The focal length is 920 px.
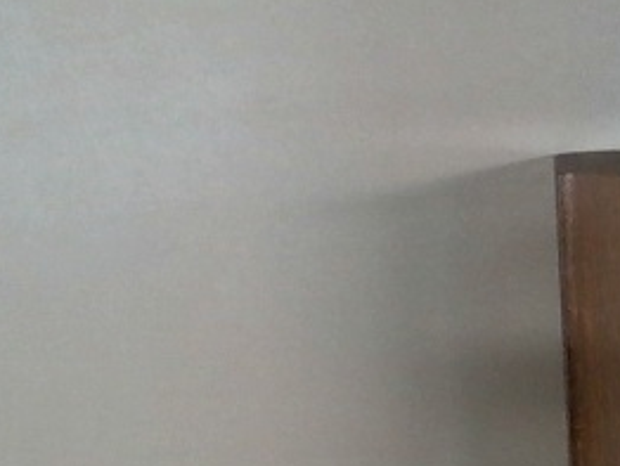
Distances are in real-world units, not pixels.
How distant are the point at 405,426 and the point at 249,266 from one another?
0.482 feet

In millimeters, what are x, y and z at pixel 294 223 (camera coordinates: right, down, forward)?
(-9, -6, 593)

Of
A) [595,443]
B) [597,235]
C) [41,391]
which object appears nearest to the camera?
[597,235]

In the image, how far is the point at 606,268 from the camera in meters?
0.46

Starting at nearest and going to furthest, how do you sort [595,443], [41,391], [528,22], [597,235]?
[597,235] → [595,443] → [528,22] → [41,391]

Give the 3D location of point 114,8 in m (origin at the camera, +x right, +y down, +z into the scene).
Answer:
(-0.123, -0.142, 0.591)

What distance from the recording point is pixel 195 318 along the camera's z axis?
1.976 ft

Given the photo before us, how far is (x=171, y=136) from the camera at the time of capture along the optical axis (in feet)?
1.95

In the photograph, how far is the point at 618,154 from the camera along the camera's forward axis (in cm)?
43.2

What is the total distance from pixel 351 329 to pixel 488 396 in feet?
0.33

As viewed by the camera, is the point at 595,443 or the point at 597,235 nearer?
the point at 597,235

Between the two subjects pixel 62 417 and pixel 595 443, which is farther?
pixel 62 417

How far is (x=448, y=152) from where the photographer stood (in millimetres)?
583

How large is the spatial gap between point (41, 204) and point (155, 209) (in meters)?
0.07

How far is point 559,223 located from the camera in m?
0.57

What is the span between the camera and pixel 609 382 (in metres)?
0.47

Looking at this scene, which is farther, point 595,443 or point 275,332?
point 275,332

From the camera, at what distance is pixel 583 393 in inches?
20.84

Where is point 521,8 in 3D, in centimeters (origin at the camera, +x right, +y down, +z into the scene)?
(13.3, -14.1, 57.4)

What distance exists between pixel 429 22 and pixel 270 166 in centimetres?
13.5

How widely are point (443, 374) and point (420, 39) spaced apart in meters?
0.22

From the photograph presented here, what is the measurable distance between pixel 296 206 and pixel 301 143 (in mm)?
41

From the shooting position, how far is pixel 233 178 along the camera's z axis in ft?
1.95
